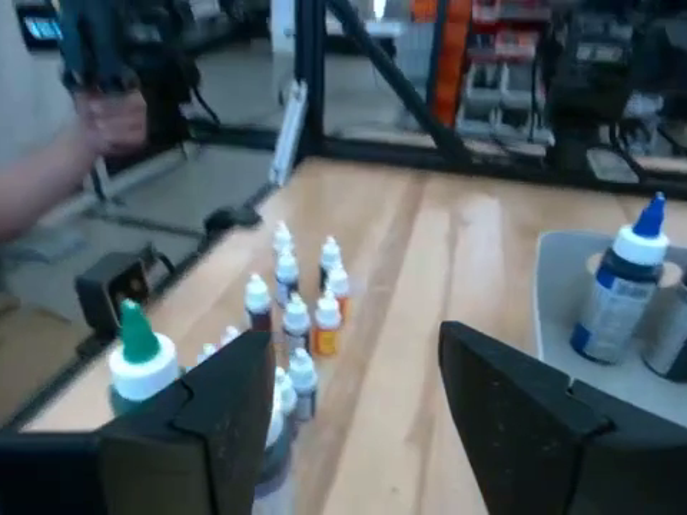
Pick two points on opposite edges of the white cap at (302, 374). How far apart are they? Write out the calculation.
True span ≈ 2.5 cm
Opposite edges: (296, 349), (307, 391)
Span in the image = √((307 − 296)² + (391 − 349)²) = 43 px
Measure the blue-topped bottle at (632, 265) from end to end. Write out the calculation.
True span ≈ 11.9 cm
Opposite edges: (592, 360), (662, 197)
Span in the image = √((662 − 592)² + (360 − 197)²) = 177 px
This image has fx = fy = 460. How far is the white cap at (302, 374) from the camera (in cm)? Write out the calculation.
Distance from the camera = focal length × true span ÷ span in the image = 460 × 2.5 ÷ 43 = 26.7 cm
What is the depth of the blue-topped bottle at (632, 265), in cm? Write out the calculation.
Distance from the camera = focal length × true span ÷ span in the image = 460 × 11.9 ÷ 177 = 30.9 cm
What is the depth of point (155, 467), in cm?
4.5
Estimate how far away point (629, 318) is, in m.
0.300
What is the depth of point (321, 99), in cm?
66.5
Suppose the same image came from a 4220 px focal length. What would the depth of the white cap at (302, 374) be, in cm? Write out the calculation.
Distance from the camera = focal length × true span ÷ span in the image = 4220 × 2.5 ÷ 43 = 245.3 cm
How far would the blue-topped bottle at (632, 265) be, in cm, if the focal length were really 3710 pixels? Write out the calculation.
Distance from the camera = focal length × true span ÷ span in the image = 3710 × 11.9 ÷ 177 = 249.4 cm
